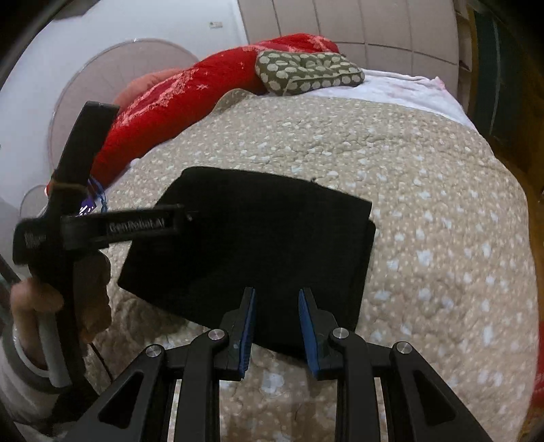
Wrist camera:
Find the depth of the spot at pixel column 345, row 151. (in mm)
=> The depth is 282 mm.
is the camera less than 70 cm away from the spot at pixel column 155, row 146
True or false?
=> True
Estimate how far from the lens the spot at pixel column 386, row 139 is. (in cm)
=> Around 28.5 cm.
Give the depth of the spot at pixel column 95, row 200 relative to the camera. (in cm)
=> Approximately 36.7 cm.
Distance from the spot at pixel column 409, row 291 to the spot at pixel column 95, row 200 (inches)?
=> 23.8 in
